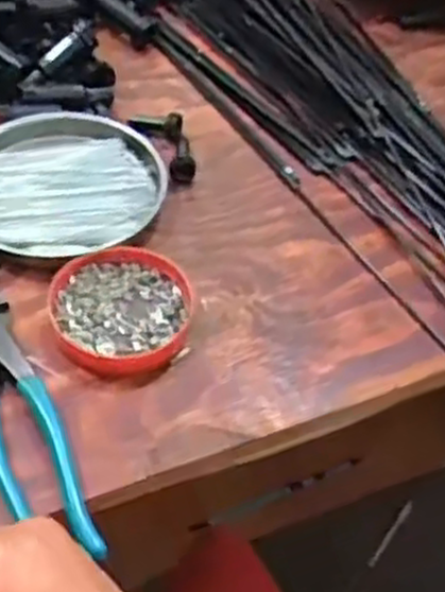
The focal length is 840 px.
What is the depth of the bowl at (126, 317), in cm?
48.0
